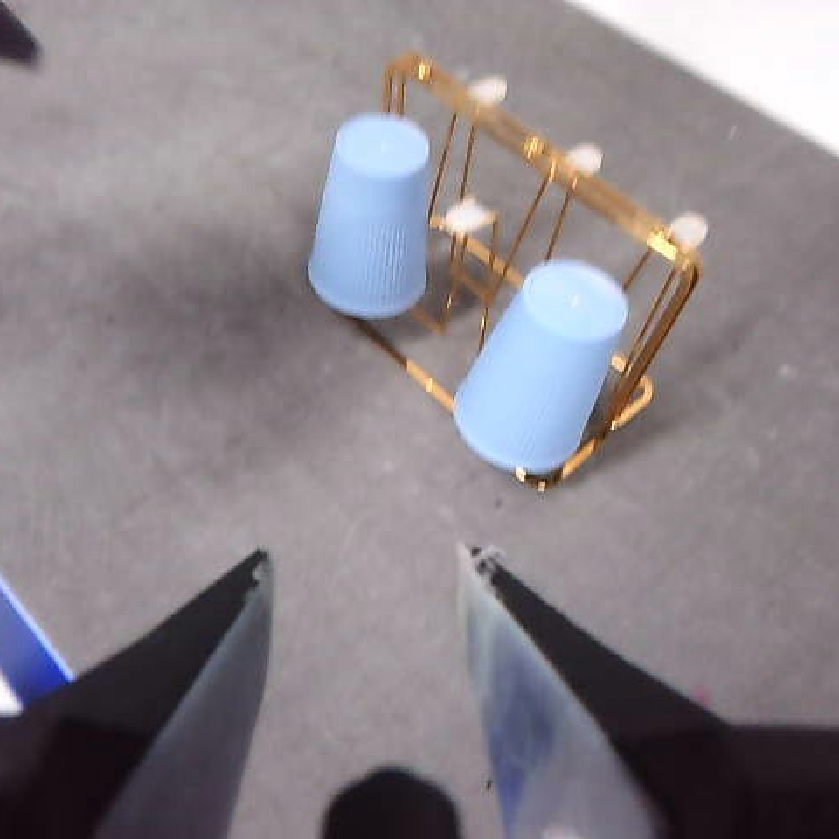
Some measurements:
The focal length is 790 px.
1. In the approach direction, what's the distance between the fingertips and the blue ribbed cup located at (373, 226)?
15in
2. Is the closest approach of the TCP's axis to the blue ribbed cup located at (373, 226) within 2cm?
yes
